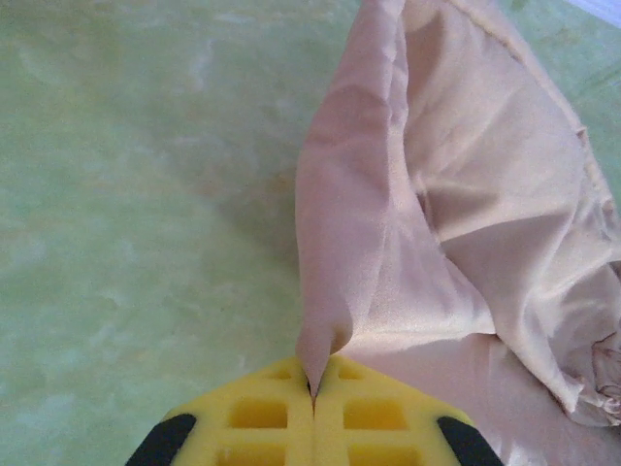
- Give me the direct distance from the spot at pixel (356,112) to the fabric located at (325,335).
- 6 cm
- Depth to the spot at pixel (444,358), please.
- 20 cm
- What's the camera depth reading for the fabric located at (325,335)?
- 8 cm
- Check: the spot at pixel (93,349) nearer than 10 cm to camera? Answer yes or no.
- no
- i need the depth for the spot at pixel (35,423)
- 15 cm
